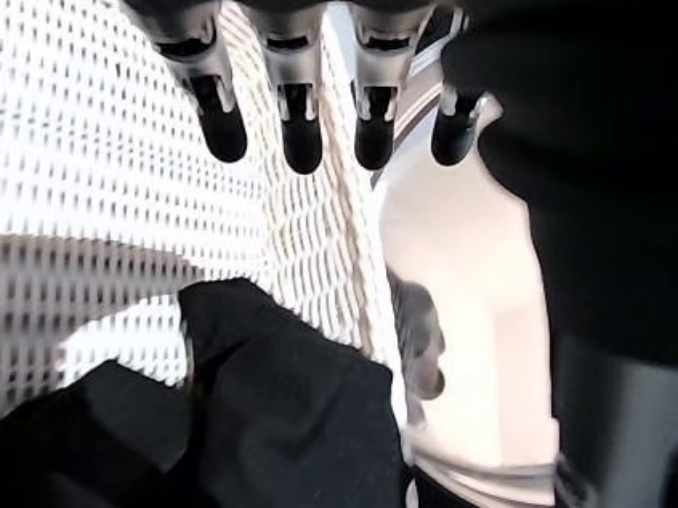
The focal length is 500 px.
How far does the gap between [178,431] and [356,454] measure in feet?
0.220

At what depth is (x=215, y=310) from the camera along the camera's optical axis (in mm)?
222

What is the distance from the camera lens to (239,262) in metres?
0.272

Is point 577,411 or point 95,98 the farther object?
point 95,98

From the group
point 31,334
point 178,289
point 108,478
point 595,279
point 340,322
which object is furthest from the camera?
point 340,322

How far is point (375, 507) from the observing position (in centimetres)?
18.5

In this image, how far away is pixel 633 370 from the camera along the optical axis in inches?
2.63

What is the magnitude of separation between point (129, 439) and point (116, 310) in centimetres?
6.6

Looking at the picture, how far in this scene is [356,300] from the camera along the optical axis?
10.42 inches

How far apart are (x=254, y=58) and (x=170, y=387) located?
0.225 metres

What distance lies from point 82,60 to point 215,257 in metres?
0.114

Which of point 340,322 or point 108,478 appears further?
point 340,322

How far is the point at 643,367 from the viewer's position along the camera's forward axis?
0.066m

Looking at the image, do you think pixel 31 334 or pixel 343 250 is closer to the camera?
pixel 31 334

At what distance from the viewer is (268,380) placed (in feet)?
0.606

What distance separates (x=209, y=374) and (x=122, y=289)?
0.053 m

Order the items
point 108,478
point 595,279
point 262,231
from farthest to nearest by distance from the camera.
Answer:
point 262,231 > point 108,478 > point 595,279

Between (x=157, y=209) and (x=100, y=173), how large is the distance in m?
0.030

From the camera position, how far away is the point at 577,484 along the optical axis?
83mm

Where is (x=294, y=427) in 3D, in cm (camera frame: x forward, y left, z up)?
(17.4, 1.6, -6.2)

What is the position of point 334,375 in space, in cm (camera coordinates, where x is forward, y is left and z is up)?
(19.3, 0.2, -4.8)

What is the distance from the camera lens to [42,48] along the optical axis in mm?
233

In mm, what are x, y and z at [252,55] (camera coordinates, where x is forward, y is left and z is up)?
(330, 56, 126)
